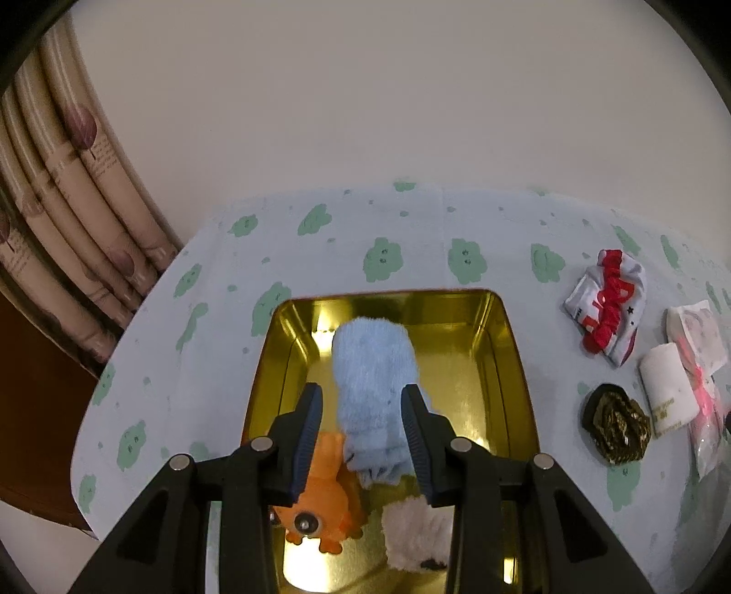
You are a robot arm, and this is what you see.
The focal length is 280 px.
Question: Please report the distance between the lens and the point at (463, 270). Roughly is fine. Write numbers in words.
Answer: two hundred seventy-nine millimetres

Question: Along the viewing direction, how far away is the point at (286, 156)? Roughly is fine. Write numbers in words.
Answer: three hundred ninety-seven millimetres

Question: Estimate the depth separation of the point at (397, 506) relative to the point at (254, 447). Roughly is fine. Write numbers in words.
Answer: fifty-four millimetres

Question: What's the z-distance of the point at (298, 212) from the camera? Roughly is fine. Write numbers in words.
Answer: three hundred ninety-eight millimetres

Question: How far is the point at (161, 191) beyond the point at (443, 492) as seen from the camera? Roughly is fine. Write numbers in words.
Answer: four hundred thirty-four millimetres

